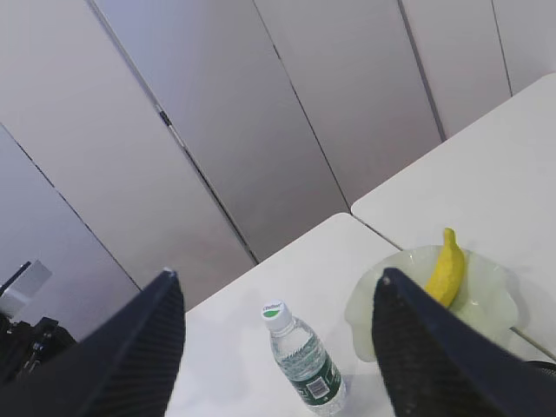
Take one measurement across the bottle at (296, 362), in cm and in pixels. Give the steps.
Real span ≈ 5.9 cm
Opposite edges: (282, 371), (323, 346)
Span in the image = √((323 − 282)² + (371 − 346)²) = 48 px
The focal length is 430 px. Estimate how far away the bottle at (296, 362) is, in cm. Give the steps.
Depth = focal length × real span / span in the image = 430 × 5.9 / 48 = 52.9 cm
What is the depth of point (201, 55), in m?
1.217
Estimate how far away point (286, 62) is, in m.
1.337
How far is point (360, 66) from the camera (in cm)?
139.5
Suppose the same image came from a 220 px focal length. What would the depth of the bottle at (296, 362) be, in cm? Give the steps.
Depth = focal length × real span / span in the image = 220 × 5.9 / 48 = 27.0 cm
